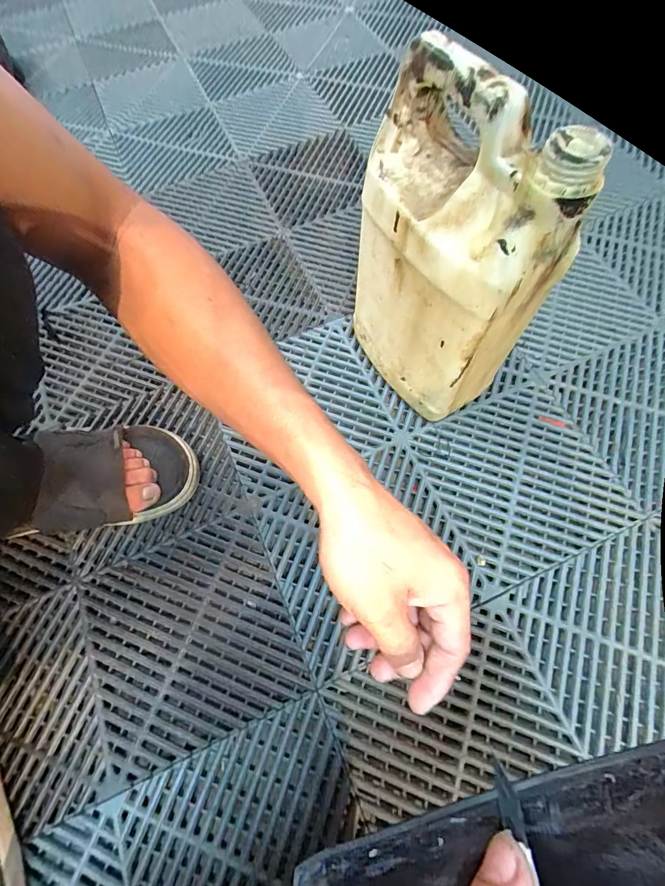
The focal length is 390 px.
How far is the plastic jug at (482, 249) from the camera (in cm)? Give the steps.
Endpoints: (517, 82), (402, 397)
Real span ≈ 32.9 cm
Apparent span = √((517 − 402)² + (397 − 82)²) = 335 px
Distance = focal length × real span ÷ apparent span = 390 × 32.9 ÷ 335 = 38.3 cm
